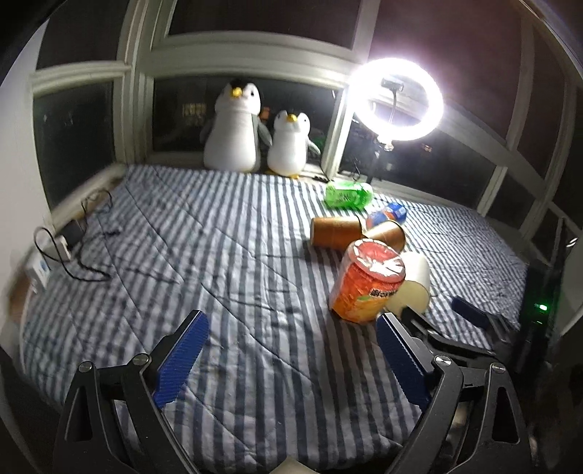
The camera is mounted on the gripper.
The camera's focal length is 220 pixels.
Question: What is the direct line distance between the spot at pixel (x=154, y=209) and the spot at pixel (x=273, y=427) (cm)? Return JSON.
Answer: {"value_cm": 47.4}

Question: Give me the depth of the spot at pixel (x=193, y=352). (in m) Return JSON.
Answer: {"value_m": 0.093}

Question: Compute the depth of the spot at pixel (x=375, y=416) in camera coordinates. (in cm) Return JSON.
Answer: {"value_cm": 20.1}

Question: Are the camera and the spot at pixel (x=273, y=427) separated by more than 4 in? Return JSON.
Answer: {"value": true}

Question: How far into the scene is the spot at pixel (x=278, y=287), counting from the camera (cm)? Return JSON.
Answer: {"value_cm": 33.7}

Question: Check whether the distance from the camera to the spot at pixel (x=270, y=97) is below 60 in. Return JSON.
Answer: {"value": true}

